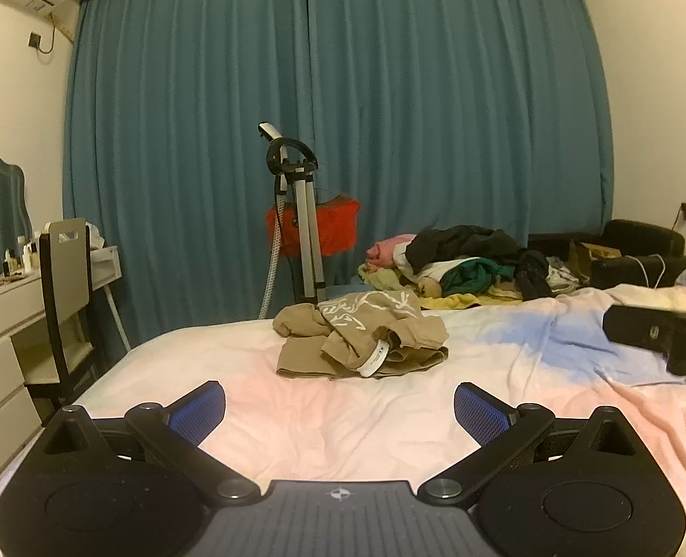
Give an estimate of the distance between the garment steamer stand @ [299, 219] and the bed @ [337, 434]. -> It's about 82 cm.
What is the depth value of pixel [209, 286]? -> Looks like 163 cm.
Can you measure the blue curtain @ [337, 135] to the chair @ [68, 292]? -> It comes to 129 cm.
In the actual world, pixel [106, 77] is how far from the crumpled tan garment @ [361, 337]? -> Around 193 cm.
Could you figure out which of the crumpled tan garment @ [361, 337] and the blue curtain @ [337, 135] is farther away? -> I think the blue curtain.
Depth estimate for pixel [586, 383], please. -> Depth: 40 cm.
Depth of the bed @ [337, 434] from the viewer? -> 37 cm or so.
